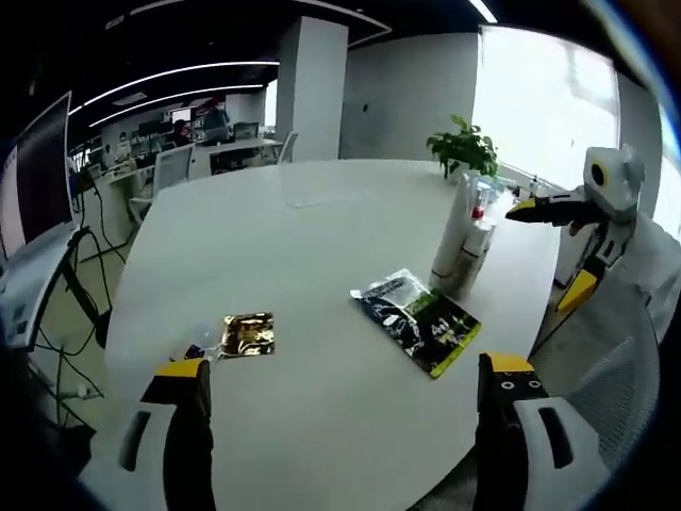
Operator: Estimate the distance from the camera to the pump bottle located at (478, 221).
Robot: 266 mm
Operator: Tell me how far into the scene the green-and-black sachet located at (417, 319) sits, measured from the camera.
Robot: 273 mm
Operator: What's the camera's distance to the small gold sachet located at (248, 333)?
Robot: 239 mm
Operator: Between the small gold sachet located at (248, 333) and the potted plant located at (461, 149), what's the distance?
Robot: 1110 mm
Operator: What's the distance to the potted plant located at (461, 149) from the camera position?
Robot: 890 mm
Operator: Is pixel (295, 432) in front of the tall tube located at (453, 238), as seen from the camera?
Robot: yep
